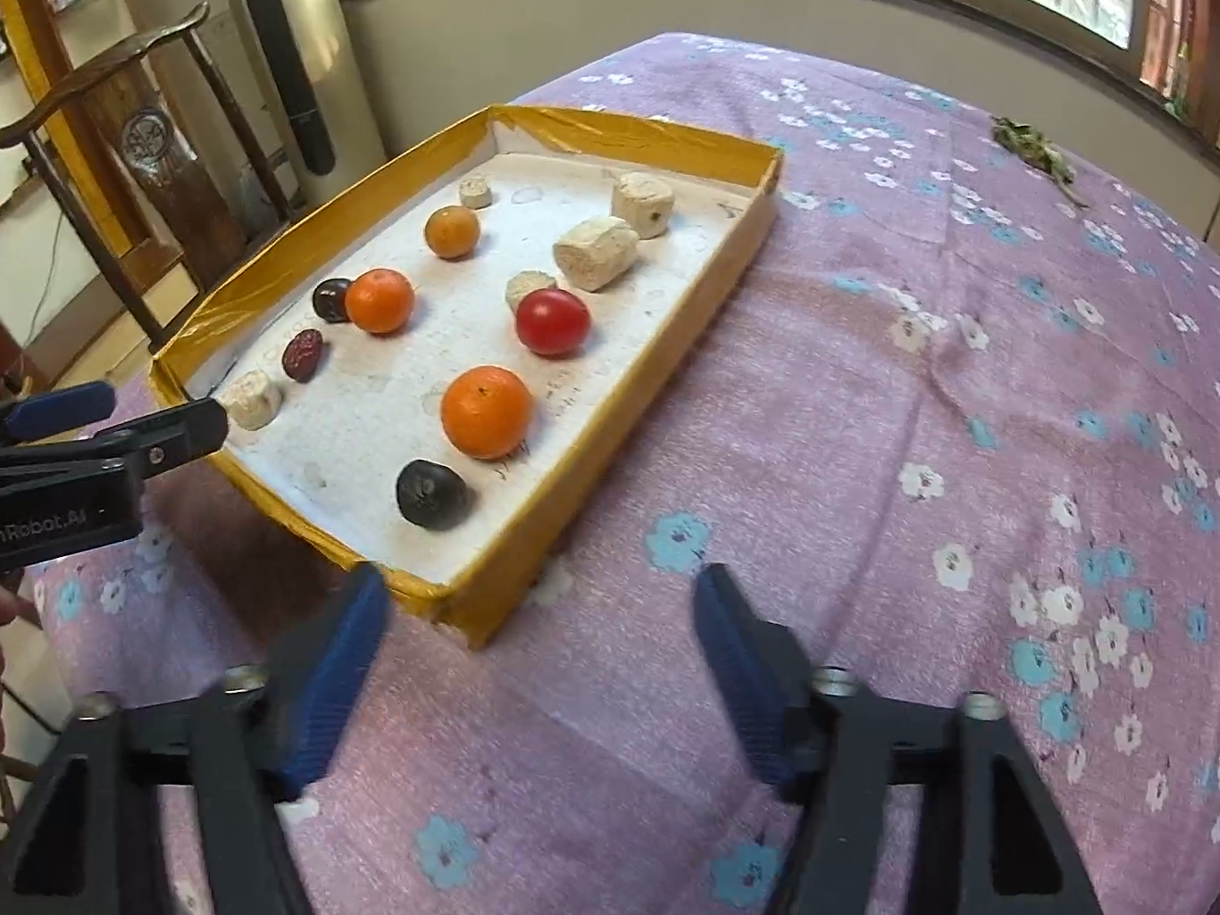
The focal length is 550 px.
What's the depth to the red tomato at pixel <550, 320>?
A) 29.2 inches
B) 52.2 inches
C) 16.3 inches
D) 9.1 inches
D
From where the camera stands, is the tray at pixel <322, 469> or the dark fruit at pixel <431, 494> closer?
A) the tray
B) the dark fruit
B
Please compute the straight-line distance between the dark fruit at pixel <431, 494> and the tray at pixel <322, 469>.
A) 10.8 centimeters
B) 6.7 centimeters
B
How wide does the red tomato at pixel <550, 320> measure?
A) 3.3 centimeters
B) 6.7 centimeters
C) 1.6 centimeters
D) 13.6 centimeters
A
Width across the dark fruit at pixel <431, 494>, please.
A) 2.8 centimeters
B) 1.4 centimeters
A
